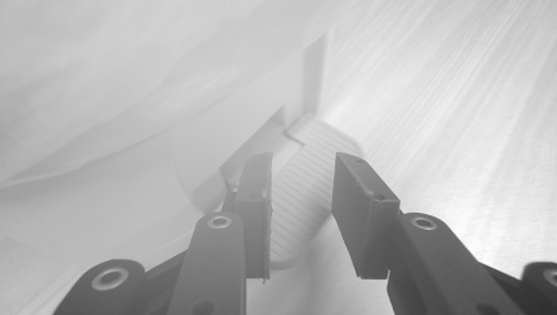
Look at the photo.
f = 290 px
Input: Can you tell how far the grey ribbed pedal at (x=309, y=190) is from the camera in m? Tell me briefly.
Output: Approximately 0.116 meters.
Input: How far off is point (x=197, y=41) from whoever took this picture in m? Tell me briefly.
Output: Estimated at 0.044 meters.
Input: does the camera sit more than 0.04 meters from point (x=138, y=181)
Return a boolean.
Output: True
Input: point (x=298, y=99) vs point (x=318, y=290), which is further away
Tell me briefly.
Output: Point (x=298, y=99), by depth.
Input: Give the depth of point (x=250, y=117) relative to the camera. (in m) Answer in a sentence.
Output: I'd say 0.104 meters.
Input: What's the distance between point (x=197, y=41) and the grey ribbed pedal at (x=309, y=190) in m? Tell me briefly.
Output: Roughly 0.083 meters in a straight line.
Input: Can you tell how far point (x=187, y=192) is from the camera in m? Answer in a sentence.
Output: I'd estimate 0.090 meters.
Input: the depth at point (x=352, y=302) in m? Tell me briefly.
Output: Estimated at 0.105 meters.
